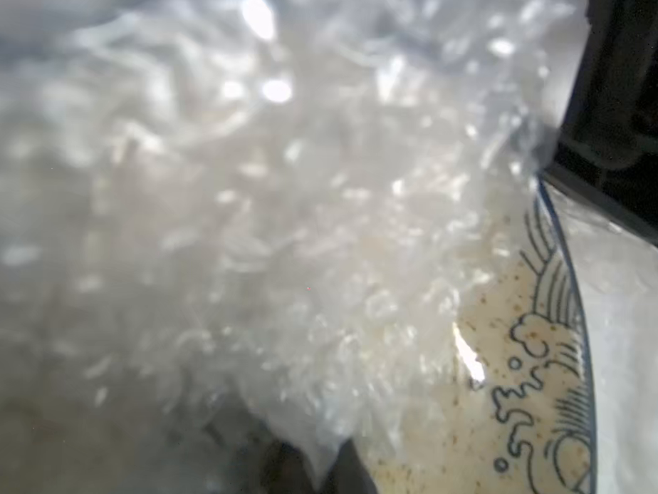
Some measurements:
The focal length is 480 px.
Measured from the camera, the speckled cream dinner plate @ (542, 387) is 126mm away.
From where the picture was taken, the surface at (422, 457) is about 126mm away.
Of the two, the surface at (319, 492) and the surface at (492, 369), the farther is the surface at (492, 369).
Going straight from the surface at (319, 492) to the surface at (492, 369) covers 62mm.
